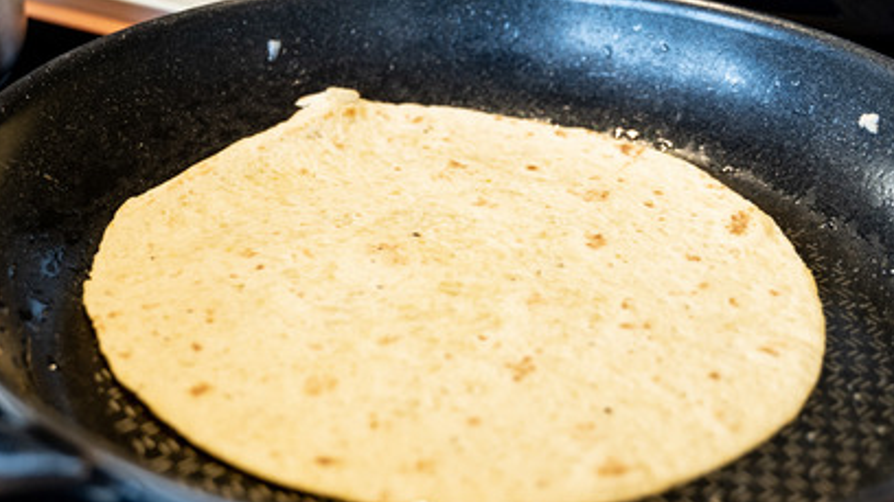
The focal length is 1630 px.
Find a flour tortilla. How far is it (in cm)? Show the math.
Position in the image: (454, 314)
Edge pixels: (86, 281), (822, 340)
Size in the image = sqrt((822 - 86)**2 + (340 - 281)**2) = 738 px
Physical size ~ 17.7 cm
Distance = focal length * physical size / size in the image = 1630 * 17.7 / 738 = 39.1 cm
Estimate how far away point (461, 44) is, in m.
0.47
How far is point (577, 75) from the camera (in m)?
0.47
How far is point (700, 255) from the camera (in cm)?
41.2
